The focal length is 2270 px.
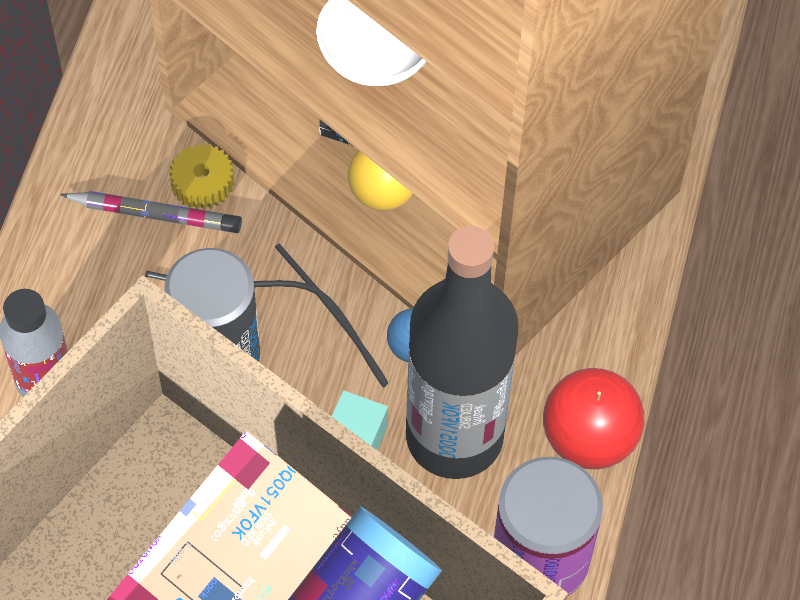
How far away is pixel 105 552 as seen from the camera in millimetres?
1699

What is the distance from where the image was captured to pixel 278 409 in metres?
1.60

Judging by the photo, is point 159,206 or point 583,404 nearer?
point 583,404

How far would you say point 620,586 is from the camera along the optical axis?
2.61 metres

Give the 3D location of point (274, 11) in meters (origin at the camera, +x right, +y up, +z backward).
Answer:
(-0.094, 0.216, -1.702)

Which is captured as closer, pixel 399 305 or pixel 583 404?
pixel 583 404

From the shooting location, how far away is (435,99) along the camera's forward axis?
5.471 ft

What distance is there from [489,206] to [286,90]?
18.0 cm

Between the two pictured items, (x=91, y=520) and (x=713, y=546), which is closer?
(x=91, y=520)

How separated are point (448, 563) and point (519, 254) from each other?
225mm

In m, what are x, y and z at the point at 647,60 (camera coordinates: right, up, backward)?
(0.170, 0.165, -1.559)

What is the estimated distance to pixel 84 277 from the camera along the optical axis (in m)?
1.81

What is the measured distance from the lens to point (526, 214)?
156.9 cm

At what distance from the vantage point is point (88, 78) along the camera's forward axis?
1.90 metres

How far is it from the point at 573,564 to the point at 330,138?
0.44m

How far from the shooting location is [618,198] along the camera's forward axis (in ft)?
5.66

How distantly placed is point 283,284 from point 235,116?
16.0 centimetres

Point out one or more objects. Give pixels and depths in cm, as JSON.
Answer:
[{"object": "bowl", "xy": [363, 47], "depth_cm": 168.3}, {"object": "gear", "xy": [201, 166], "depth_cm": 184.1}]
